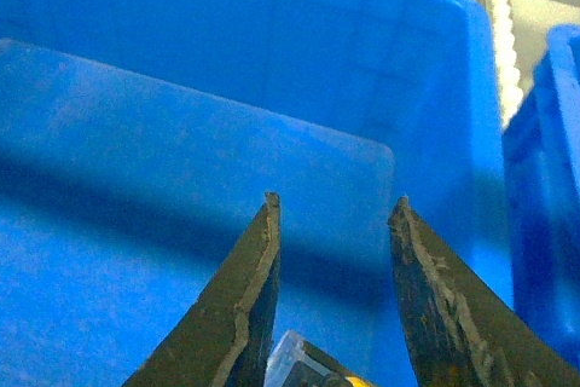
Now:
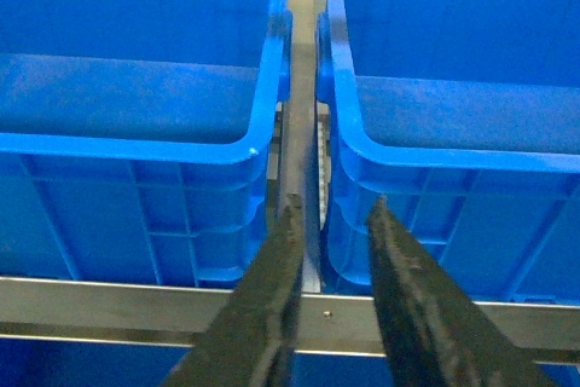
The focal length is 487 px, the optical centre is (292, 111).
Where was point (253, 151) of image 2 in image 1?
out of view
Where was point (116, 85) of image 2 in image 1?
[188, 132]
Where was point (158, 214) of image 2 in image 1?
out of view
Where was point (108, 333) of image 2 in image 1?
out of view
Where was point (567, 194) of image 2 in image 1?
out of view
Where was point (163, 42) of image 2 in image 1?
[261, 85]
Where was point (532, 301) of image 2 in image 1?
out of view
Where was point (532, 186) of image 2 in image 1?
out of view
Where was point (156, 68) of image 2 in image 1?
[244, 114]
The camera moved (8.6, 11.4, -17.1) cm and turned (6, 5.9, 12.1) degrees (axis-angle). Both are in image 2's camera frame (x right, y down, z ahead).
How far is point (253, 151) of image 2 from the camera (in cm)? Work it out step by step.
Same point in image 1: out of view, so can't triangulate
Estimated depth ≈ 27.7 cm
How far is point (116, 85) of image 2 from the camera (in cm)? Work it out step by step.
Same point in image 1: (188, 132)
Lens distortion: small
Without the rotation = (188, 132) rotated by (-6, -5.9, -12.1) degrees = (145, 212)
Disparity in y = 212 − 85 = 127 px
Pixels from centre = 212 − 111 = 101 px
Depth = (focal length × move down − pixels from centre × move ahead) / disparity = (487 × 11.4 − 101 × (-17.1)) / 127 = (5551.8 − (-1727.1)) / 127 = 7278.9 / 127 = 57.3 cm
